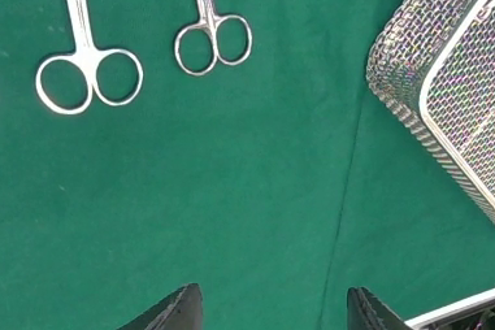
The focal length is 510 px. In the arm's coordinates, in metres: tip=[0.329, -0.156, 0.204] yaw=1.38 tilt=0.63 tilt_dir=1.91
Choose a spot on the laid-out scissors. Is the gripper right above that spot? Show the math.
Laid-out scissors: pixel (208, 22)
Where the gripper would land: (109, 108)
Error right in the picture: about 0.063 m
Error up in the picture: about 0.040 m
Picture right, in the arm's axes = (cos(yaw), sin(yaw)) = (cos(1.38), sin(1.38)) = (0.190, 0.982)
Picture up, in the arm's axes = (-sin(yaw), cos(yaw)) = (-0.982, 0.190)
Move = error right * picture right + error up * picture up = 0.063 * (0.190, 0.982) + 0.040 * (-0.982, 0.190) = (-0.027, 0.069) m
Goal = tip + move = (0.329, -0.156) + (-0.027, 0.069) = (0.302, -0.087) m
Length of the move = sqrt((-0.027)^2 + 0.069^2) = 0.074 m
Lined up (within 0.02 m)? 0.074 >= 0.02, so no
